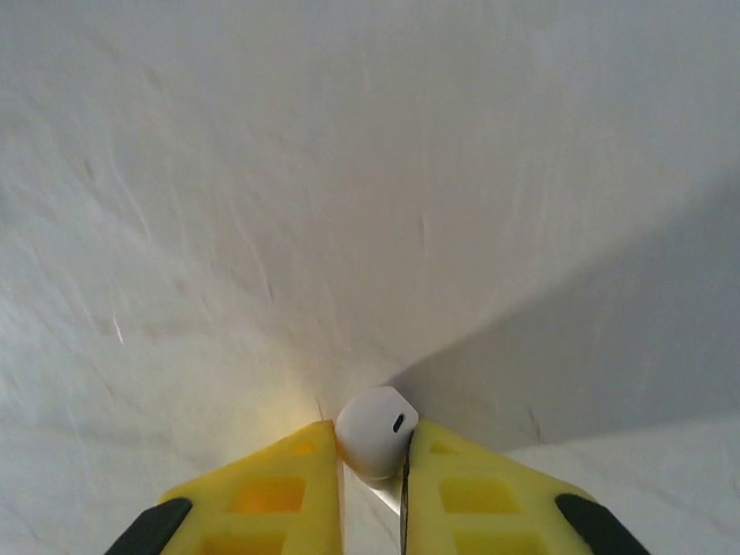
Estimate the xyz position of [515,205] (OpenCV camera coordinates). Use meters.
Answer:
(0.025, -0.013, 0.077)

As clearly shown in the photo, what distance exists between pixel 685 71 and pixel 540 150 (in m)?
0.024

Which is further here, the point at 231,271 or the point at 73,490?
the point at 73,490

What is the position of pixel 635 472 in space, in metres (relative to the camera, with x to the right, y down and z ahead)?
(0.057, 0.041, 0.095)

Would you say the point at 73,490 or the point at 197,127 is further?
the point at 73,490

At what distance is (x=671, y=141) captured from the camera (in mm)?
72

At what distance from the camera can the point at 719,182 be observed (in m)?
0.074

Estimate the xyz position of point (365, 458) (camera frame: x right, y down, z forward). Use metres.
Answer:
(0.000, 0.033, 0.084)

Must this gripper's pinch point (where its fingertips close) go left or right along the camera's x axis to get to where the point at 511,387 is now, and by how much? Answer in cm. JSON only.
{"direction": "right", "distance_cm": 2.7}

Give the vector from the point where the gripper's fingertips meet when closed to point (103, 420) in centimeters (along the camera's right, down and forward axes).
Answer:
(-5.7, -0.5, 0.3)

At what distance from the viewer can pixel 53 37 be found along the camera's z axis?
0.070m

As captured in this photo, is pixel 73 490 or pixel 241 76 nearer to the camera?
pixel 241 76

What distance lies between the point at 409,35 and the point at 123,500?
11.3 centimetres

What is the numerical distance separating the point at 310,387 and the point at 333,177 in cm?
4.2

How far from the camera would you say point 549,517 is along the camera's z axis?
0.190 ft

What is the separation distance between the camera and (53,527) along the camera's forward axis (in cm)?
10.7

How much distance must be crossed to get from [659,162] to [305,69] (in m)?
0.059

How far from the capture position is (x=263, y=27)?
0.225 ft

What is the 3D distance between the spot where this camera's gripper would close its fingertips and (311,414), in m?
0.014

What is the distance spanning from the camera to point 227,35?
0.069 metres

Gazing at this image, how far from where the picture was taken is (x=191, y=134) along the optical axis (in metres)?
0.075

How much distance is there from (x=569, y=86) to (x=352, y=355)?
0.059 metres

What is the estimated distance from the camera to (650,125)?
7.2 centimetres

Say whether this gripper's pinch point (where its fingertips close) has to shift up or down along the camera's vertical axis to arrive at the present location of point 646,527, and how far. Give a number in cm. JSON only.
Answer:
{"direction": "down", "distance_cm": 2.1}

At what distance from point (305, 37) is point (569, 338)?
2.73 inches
